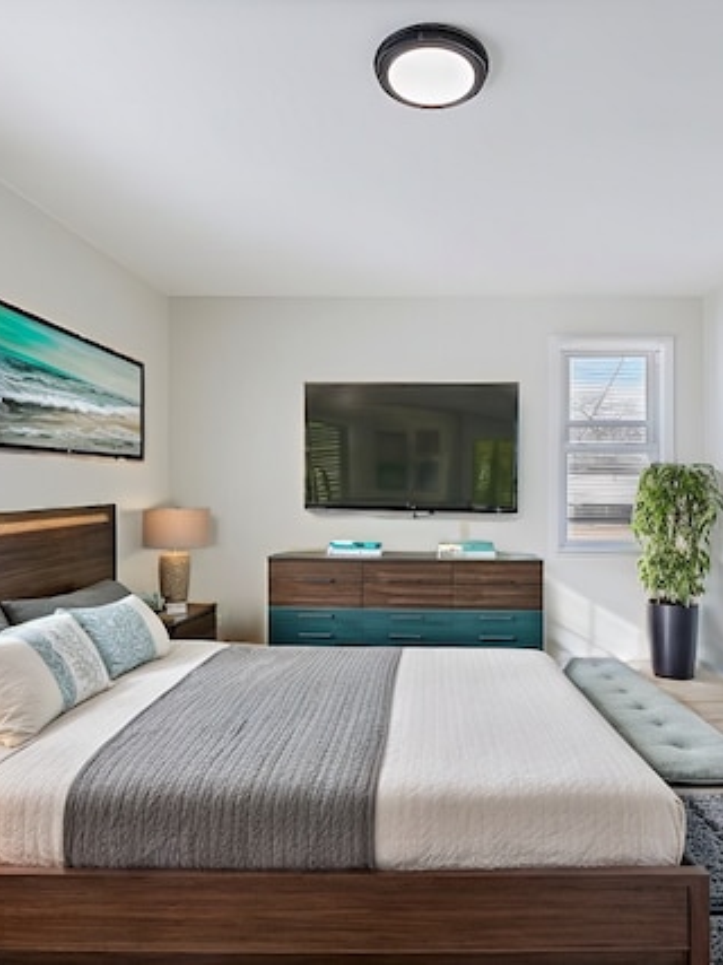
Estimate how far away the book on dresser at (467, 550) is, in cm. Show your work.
Endpoints: (436, 550), (497, 551)
True size ≈ 39.9 cm
Size in pixels = √((497 − 436)² + (551 − 550)²) = 61 px
Focal length ≈ 650 px
Depth = focal length × true size / size in pixels = 650 × 39.9 / 61 = 425.2 cm
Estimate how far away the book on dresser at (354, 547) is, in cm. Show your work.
Endpoints: (327, 548), (382, 549)
True size ≈ 36.6 cm
Size in pixels = √((382 − 327)² + (549 − 548)²) = 55 px
Depth = focal length × true size / size in pixels = 650 × 36.6 / 55 = 432.5 cm
